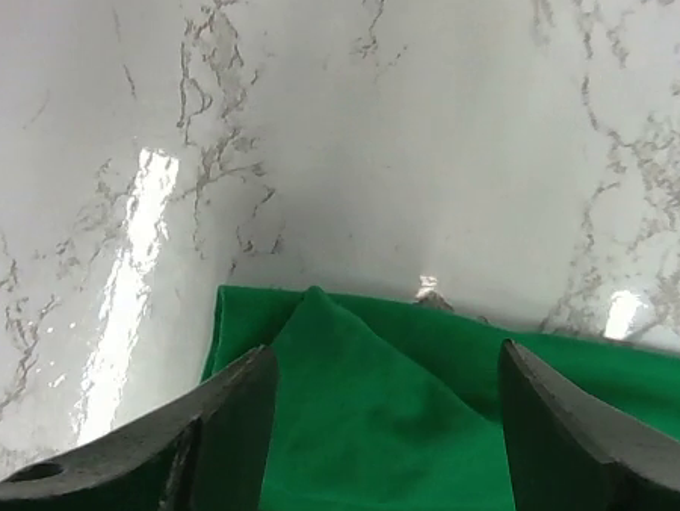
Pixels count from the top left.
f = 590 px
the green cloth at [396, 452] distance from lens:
19.5 centimetres
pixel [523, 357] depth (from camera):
13.0 centimetres
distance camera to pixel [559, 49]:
18.2 centimetres
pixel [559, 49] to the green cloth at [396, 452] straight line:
14.1 centimetres
